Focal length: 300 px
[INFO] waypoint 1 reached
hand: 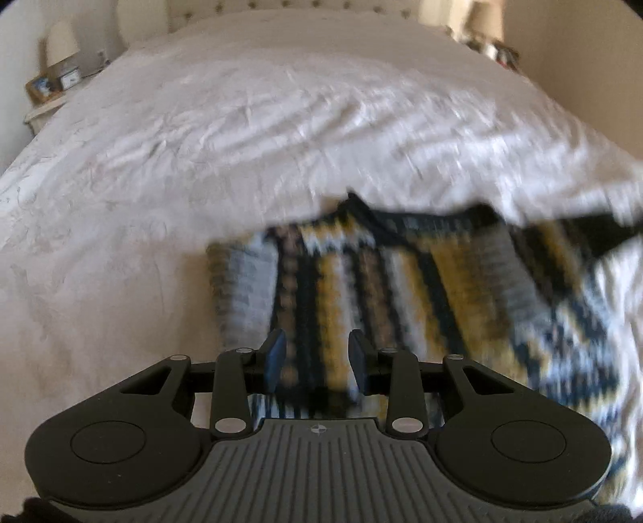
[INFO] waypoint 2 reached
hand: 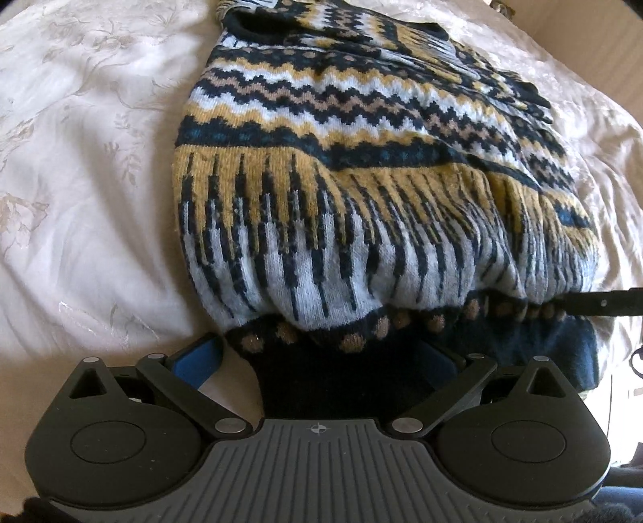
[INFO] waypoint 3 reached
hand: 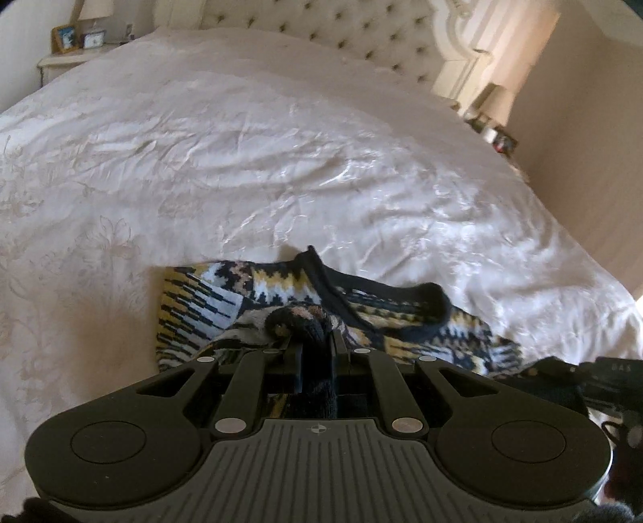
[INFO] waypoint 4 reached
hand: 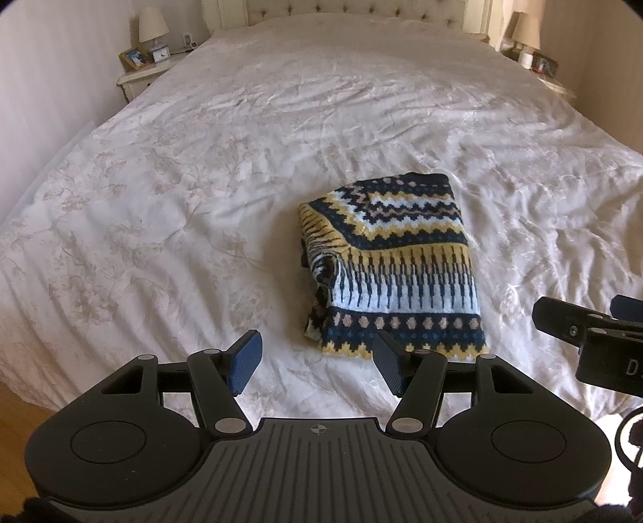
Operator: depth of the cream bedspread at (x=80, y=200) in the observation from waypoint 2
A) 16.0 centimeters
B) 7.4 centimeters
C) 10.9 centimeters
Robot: C) 10.9 centimeters
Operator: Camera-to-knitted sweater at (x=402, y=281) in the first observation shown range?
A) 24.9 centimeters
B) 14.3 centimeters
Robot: A) 24.9 centimeters
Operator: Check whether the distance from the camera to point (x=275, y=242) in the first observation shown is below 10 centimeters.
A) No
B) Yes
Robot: A) No
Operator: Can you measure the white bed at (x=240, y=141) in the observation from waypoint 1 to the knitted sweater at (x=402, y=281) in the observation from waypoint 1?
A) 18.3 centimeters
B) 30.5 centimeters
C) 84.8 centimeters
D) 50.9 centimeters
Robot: B) 30.5 centimeters
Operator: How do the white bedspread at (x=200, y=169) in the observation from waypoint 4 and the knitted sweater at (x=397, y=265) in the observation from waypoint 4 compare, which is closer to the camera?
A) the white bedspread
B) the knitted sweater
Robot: B) the knitted sweater
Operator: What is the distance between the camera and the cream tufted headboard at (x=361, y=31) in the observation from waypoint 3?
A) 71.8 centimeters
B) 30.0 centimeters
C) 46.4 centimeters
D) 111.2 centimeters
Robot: D) 111.2 centimeters
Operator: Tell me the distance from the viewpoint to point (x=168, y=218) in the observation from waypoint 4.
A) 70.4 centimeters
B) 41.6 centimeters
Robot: B) 41.6 centimeters
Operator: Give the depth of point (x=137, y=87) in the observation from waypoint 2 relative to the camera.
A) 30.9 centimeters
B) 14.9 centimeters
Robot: B) 14.9 centimeters
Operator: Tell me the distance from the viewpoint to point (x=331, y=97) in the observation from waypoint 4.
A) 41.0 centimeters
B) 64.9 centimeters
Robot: B) 64.9 centimeters
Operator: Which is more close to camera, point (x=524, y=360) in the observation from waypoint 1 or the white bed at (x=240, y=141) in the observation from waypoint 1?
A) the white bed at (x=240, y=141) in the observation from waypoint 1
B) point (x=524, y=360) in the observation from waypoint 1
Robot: B) point (x=524, y=360) in the observation from waypoint 1
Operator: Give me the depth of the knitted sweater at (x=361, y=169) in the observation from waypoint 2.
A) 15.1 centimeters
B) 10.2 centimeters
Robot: A) 15.1 centimeters
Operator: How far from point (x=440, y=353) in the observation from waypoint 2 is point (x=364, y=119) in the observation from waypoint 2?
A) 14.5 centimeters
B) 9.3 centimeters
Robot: A) 14.5 centimeters
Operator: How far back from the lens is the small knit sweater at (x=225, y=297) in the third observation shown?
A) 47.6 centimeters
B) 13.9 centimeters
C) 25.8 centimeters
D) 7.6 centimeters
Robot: C) 25.8 centimeters
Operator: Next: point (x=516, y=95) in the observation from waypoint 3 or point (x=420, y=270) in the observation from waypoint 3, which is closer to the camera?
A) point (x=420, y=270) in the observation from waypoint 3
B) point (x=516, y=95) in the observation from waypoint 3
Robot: A) point (x=420, y=270) in the observation from waypoint 3
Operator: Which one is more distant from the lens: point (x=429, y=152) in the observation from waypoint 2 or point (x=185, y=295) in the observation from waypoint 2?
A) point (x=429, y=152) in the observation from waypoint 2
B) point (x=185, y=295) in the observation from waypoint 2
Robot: A) point (x=429, y=152) in the observation from waypoint 2
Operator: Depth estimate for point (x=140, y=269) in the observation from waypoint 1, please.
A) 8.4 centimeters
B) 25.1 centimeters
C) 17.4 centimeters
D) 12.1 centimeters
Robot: B) 25.1 centimeters
